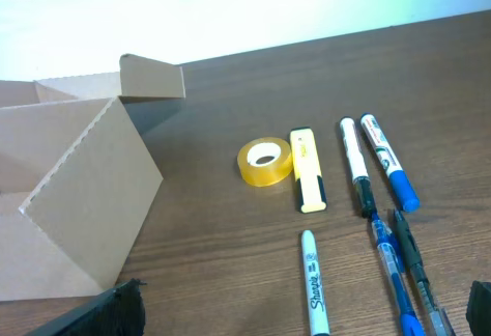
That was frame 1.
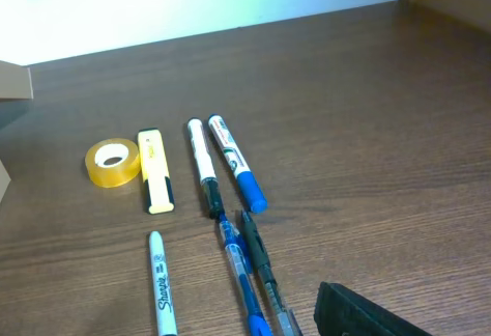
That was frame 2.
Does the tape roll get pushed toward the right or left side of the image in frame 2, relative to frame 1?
left

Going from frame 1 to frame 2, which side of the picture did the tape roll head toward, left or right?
left

